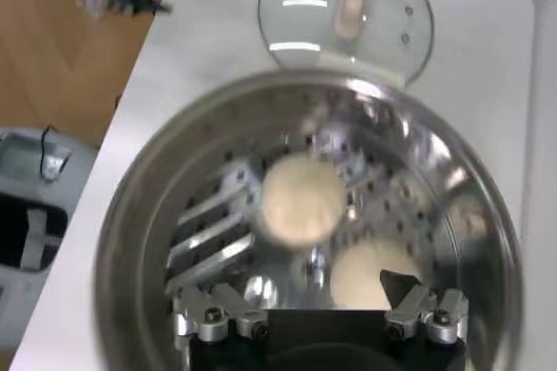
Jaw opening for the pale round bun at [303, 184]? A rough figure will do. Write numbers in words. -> Sixty-seven millimetres.
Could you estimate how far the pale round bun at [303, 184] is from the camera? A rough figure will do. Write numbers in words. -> Two hundred seventy-three millimetres.
